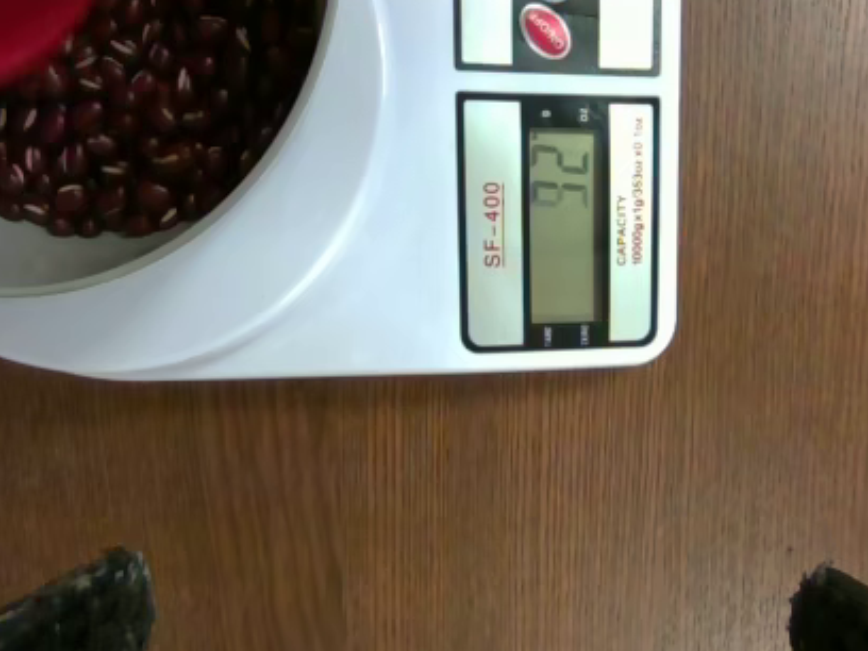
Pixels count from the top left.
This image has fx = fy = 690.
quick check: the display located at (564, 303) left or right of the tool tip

Right

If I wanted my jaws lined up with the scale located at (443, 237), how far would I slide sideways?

Left: 1.0 centimetres

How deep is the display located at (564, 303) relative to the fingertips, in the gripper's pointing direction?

Roughly 10.9 centimetres

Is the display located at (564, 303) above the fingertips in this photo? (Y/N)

Y

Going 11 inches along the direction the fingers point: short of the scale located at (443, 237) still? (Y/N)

N

